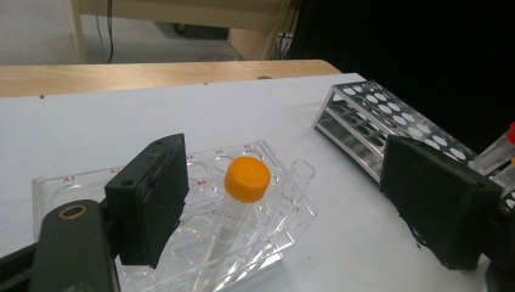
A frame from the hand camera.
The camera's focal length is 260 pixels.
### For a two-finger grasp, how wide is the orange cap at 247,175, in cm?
I'd estimate 1.9 cm.

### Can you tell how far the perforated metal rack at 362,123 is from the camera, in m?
The perforated metal rack at 362,123 sits about 0.356 m away.

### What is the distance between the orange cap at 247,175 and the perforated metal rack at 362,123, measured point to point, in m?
They're about 0.279 m apart.

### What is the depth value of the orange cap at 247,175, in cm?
It's roughly 12.3 cm from the lens.

